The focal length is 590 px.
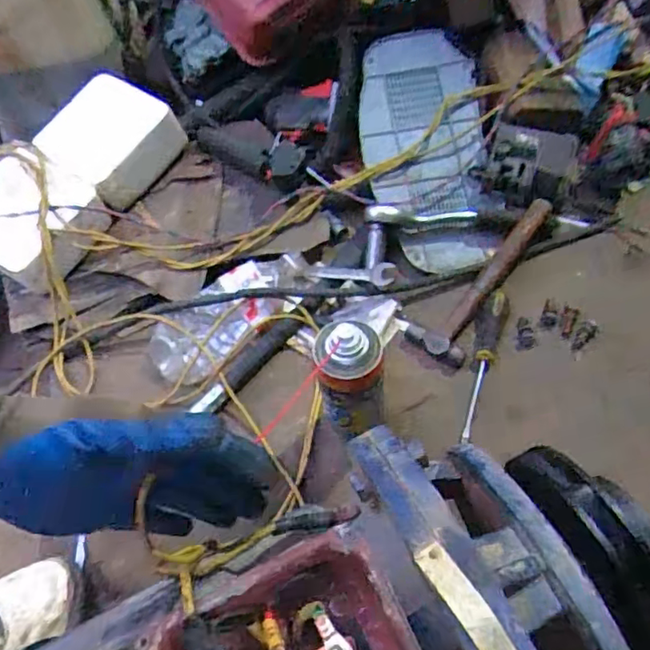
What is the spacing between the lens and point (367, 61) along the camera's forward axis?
799 millimetres

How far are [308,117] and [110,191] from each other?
293 millimetres

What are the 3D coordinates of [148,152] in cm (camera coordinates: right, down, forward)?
(-23.5, -23.0, 78.3)

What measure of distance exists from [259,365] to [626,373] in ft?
1.380

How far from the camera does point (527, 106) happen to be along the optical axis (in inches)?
29.38

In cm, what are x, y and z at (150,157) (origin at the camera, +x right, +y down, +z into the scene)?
(-23.5, -22.6, 79.3)

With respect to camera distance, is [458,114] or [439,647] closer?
[439,647]

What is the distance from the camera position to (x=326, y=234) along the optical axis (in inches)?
30.56

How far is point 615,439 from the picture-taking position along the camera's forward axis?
1.977ft

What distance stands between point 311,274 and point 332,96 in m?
0.285

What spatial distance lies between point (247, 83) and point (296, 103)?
7.6 cm

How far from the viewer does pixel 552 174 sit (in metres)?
0.738

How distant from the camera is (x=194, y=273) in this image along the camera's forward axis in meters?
0.759

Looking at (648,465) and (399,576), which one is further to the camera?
(648,465)

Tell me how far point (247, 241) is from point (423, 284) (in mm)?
233

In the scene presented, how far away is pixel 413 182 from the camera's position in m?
0.769

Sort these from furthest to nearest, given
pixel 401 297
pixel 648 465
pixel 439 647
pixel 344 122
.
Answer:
1. pixel 344 122
2. pixel 401 297
3. pixel 648 465
4. pixel 439 647

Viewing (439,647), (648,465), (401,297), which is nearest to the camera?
(439,647)

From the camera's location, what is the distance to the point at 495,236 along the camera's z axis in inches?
29.39

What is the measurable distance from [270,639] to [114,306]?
56.4 centimetres

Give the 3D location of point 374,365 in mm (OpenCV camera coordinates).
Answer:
(43, 35, 516)

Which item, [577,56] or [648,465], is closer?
[648,465]

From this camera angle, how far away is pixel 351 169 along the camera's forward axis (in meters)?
0.816
